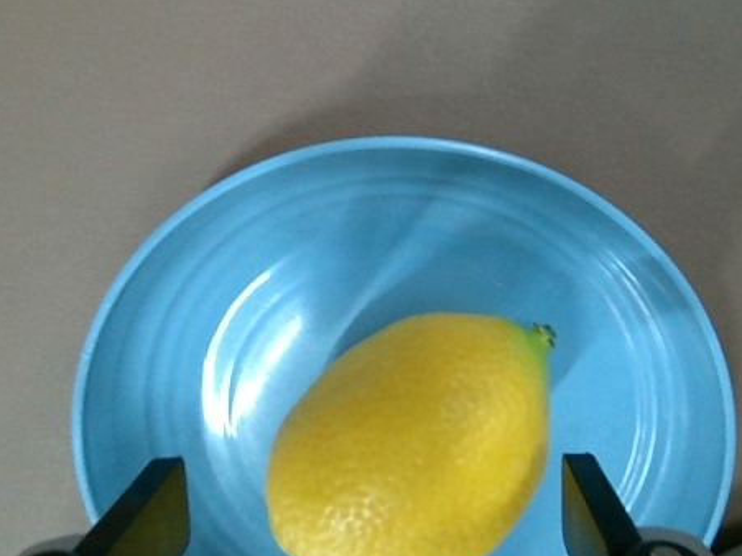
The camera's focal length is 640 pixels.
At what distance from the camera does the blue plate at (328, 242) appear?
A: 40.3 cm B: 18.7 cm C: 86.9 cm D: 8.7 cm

B: 18.7 cm

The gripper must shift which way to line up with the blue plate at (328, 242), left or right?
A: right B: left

B: left

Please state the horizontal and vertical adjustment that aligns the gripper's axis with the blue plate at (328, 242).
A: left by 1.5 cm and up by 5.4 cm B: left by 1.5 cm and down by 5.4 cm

A: left by 1.5 cm and up by 5.4 cm

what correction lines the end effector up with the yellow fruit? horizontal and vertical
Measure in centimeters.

right by 0.8 cm and up by 0.7 cm

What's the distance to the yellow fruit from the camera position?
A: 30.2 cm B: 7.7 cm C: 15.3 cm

C: 15.3 cm

